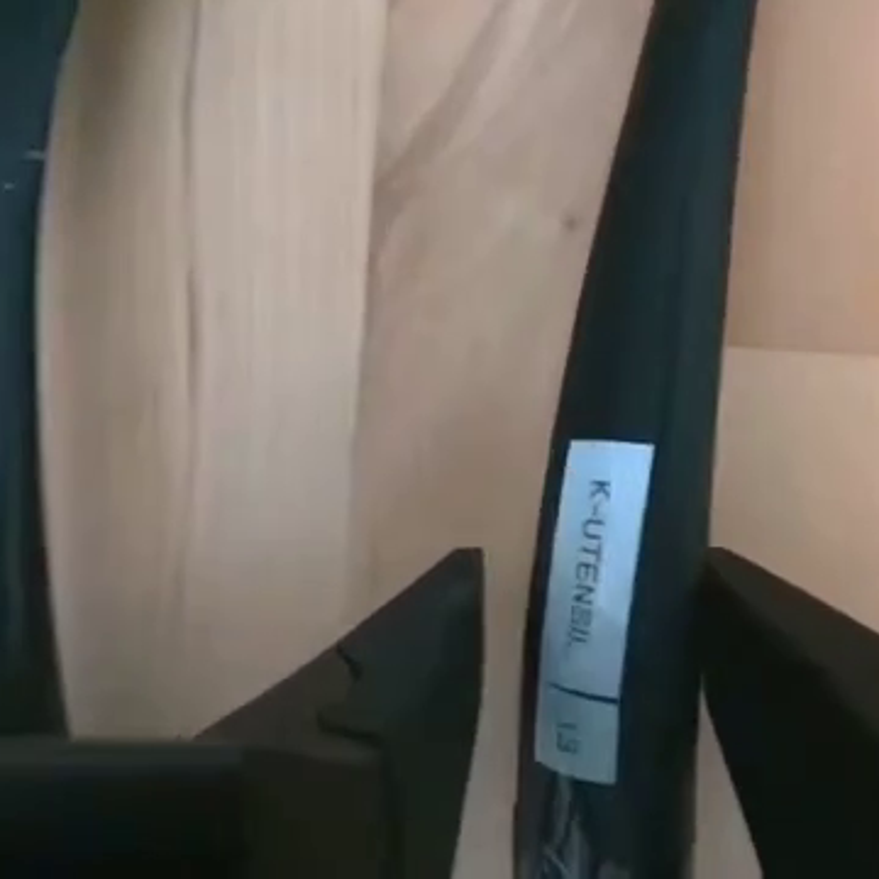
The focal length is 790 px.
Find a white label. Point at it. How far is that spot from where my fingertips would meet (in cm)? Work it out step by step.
Where the fingertips would meet: at (602, 576), depth ≈ 10.9 cm
White label: at (606, 484), depth ≈ 9.5 cm
Forward = object depth - fingertip depth = 9.5 - 10.9 = -1.4 cm
Right of the fingertips ≈ -0.1 cm
Down from the fingertips ≈ -1.3 cm
Distance = sqrt(forward^2 + right^2 + down^2) = sqrt((-1.4)^2 + (-0.1)^2 + (-1.3)^2) = 1.9 cm
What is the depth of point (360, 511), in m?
0.12
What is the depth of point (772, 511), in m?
0.12
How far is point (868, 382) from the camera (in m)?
0.12
